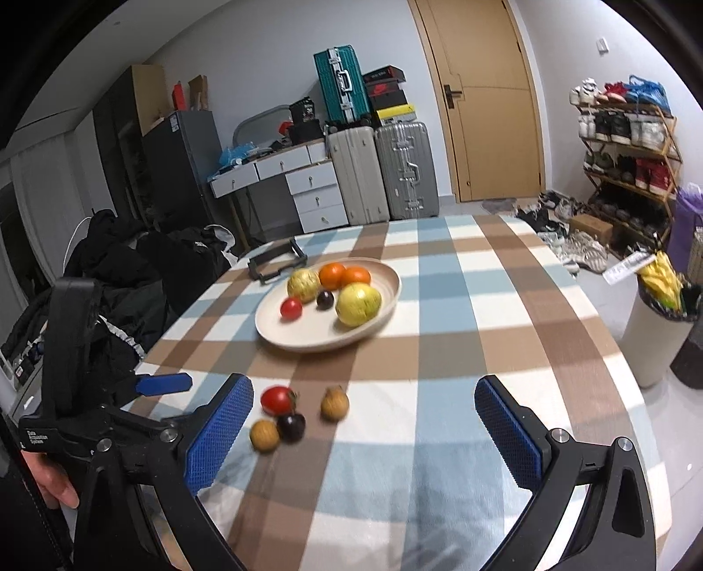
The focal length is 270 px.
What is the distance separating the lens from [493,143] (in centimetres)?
200.7

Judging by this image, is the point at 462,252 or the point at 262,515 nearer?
the point at 262,515

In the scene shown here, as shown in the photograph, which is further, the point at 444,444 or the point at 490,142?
the point at 490,142

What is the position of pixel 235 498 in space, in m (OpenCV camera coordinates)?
(-0.113, 0.172, 0.171)

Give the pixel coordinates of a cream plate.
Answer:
(281, 338)

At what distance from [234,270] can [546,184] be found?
284.1cm

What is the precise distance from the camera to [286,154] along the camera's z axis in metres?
1.805

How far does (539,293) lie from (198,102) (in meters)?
2.882

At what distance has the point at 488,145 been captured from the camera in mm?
2026

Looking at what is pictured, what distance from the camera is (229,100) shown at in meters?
1.792

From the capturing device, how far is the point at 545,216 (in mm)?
1492

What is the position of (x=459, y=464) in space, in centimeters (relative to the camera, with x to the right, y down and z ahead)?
(7.3, 12.4, 17.2)

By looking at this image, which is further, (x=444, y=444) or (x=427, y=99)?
(x=427, y=99)

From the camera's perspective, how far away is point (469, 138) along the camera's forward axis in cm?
202.0

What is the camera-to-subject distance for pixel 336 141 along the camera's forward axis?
1732mm

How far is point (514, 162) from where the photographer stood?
206.0cm

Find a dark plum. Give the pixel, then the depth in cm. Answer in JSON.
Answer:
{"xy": [291, 426], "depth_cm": 21.3}

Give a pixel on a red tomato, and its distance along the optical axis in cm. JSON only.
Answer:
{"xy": [277, 400], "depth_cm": 23.8}

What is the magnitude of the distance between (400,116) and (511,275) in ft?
6.321

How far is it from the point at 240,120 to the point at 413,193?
1.791 metres
